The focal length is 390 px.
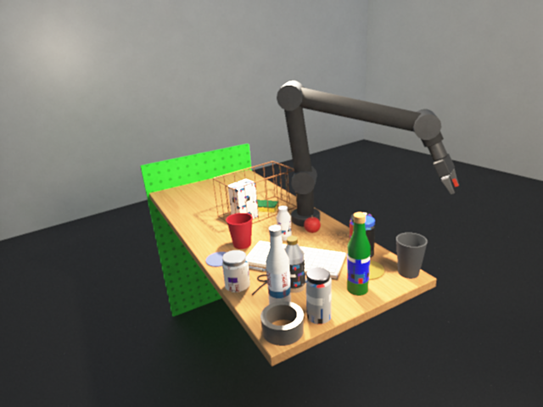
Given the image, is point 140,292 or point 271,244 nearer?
point 271,244

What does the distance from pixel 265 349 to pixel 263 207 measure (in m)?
0.75

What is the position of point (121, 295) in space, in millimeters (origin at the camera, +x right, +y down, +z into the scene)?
(-920, 565, 2379)

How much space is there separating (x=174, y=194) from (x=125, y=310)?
0.87 m

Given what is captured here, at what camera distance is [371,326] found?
1998 millimetres

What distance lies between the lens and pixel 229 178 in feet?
6.52

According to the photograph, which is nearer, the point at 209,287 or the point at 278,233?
the point at 278,233

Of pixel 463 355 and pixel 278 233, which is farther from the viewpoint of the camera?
pixel 463 355

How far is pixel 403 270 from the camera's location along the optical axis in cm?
111.0

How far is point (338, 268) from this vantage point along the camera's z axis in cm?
116.1

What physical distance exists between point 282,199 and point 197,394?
925mm

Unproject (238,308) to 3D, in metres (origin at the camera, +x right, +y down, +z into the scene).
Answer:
(-0.088, 0.282, 1.043)

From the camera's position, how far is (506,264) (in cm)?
241.6

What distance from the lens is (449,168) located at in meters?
1.29

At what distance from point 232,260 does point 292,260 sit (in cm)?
16.8

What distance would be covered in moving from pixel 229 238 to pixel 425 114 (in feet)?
2.57

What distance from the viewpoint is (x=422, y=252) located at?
1074mm

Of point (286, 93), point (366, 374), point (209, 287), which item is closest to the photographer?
point (286, 93)

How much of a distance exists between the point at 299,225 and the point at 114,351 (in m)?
1.23

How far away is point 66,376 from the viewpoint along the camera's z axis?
182.7 cm

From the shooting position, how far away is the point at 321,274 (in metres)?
0.93

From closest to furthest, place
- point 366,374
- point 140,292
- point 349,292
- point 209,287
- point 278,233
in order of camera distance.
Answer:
point 278,233 < point 349,292 < point 366,374 < point 209,287 < point 140,292

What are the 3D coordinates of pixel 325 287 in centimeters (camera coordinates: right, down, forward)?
(12.8, 19.8, 91.7)
